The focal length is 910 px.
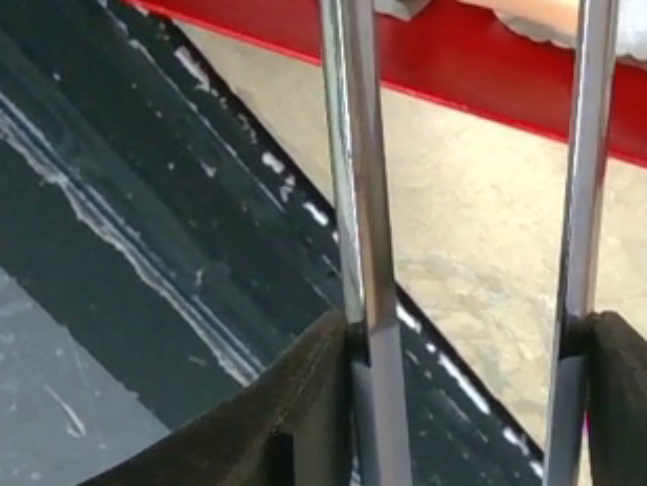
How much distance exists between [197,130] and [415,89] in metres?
0.112

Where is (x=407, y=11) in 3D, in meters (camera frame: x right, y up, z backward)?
(0.021, 0.056, -0.218)

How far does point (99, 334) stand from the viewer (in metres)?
0.334

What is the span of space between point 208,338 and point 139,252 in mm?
38

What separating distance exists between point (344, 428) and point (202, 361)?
212mm

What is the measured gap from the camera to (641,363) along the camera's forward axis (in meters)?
0.110

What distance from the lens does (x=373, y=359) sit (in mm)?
133

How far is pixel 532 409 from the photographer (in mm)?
307

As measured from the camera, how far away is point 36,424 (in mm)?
371

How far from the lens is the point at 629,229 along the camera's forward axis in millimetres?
259

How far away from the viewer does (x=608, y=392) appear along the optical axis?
0.110 m

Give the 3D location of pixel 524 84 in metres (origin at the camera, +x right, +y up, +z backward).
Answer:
(0.046, 0.036, -0.203)

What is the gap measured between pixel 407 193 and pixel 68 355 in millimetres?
144

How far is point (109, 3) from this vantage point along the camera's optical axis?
0.267 metres

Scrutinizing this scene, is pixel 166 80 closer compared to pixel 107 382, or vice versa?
pixel 166 80

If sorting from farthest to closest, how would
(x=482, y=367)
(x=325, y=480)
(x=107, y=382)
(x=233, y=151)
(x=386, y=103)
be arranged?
(x=107, y=382) → (x=482, y=367) → (x=233, y=151) → (x=386, y=103) → (x=325, y=480)

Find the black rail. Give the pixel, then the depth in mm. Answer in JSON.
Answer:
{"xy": [103, 200], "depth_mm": 303}

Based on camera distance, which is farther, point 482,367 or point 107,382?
point 107,382
